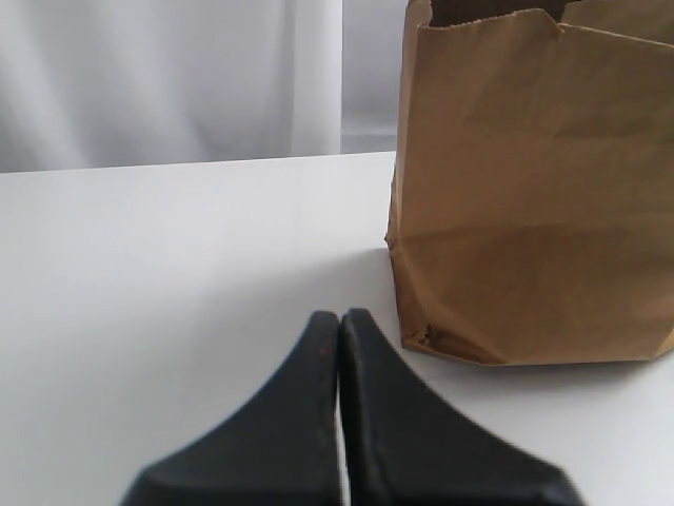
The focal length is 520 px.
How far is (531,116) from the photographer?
0.895 ft

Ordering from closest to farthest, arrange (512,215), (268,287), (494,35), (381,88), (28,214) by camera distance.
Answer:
(494,35) → (512,215) → (268,287) → (28,214) → (381,88)

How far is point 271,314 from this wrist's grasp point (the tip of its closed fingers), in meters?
0.292

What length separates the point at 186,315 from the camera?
40.9 centimetres

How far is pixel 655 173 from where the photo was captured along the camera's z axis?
0.276 meters

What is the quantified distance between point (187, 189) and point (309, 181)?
134 millimetres

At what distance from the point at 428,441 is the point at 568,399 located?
309 millimetres

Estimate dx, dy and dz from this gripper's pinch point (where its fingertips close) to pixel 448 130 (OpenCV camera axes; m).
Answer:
(0.061, -0.087, 0.169)

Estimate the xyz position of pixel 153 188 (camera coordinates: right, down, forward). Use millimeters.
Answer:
(-203, -46, 581)

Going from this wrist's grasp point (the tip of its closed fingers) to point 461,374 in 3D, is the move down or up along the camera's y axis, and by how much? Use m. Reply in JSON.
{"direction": "down", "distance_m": 0.065}

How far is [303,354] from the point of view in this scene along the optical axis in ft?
0.310

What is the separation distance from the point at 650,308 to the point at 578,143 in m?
0.120

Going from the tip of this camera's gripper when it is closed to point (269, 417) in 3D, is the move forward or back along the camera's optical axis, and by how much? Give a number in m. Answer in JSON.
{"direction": "back", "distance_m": 0.046}

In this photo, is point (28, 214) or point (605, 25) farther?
point (28, 214)

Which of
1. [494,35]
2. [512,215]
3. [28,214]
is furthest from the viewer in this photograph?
[28,214]

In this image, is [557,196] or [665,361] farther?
[665,361]

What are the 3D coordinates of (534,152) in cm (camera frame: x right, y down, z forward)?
(10.8, -4.2, 28.3)

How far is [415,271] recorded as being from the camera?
343 millimetres

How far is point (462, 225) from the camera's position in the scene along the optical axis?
31.7 cm

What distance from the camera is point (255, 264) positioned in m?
0.462

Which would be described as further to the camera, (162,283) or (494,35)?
(162,283)

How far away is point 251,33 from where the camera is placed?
62.9 cm

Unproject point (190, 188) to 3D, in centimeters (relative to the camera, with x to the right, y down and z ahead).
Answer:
(-16.1, -4.6, 57.8)

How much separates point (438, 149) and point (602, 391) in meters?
0.190

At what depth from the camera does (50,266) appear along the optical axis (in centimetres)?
47.1

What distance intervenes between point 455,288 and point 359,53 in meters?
0.433

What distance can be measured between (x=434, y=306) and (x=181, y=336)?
188mm
